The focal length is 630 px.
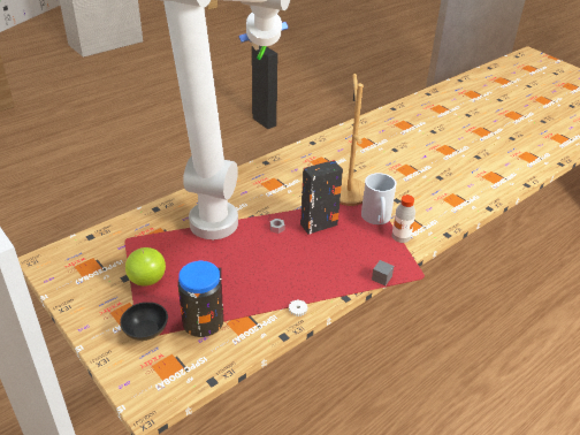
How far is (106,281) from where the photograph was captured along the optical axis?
1375 millimetres

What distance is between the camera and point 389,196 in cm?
148.7

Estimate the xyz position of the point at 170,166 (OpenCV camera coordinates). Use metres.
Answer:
(-0.541, -0.234, 2.894)

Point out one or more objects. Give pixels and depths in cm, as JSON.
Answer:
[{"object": "mug", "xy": [376, 200], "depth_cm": 149.1}, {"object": "cube", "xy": [382, 273], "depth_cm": 136.0}, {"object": "bottle", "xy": [404, 219], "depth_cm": 144.2}, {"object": "box", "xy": [320, 196], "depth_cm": 144.3}]

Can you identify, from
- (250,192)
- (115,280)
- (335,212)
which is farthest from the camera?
(250,192)

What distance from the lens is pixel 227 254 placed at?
4.733 ft

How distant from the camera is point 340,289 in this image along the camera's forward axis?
1.367 m

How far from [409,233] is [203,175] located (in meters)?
0.495

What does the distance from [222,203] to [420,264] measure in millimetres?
481

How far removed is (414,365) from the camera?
81.39 inches

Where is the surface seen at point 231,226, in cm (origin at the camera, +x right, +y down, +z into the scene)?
(-13.5, 2.0, 147.9)

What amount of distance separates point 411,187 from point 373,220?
0.200 meters

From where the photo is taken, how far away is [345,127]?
6.194 ft

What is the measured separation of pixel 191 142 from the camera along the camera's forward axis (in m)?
1.322

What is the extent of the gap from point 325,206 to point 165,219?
39.0cm

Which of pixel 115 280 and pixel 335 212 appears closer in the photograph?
pixel 115 280

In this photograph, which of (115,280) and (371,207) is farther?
(371,207)

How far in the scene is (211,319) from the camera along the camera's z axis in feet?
4.031
